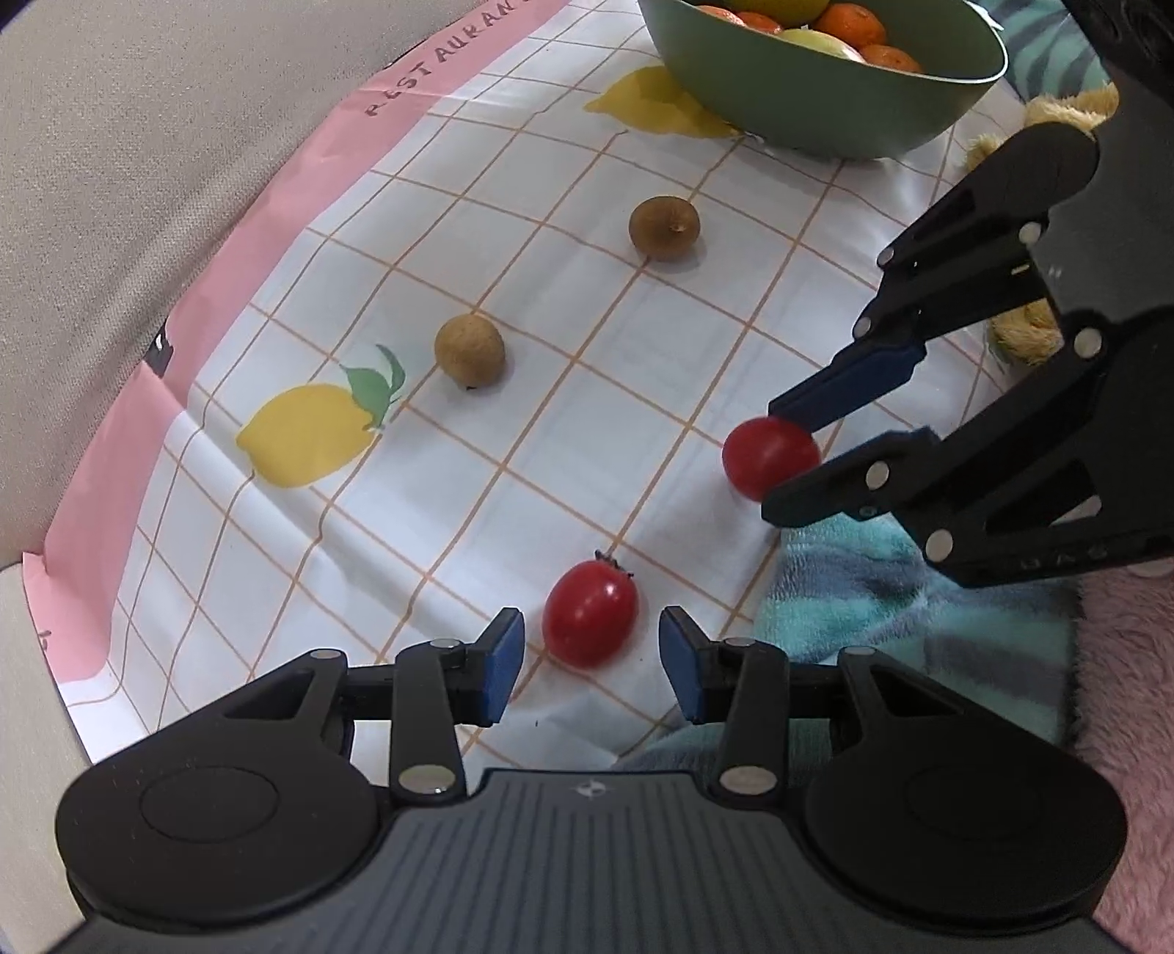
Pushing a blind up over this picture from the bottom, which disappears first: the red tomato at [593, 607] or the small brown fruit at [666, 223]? The red tomato
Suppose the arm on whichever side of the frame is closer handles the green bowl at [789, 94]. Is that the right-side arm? Yes
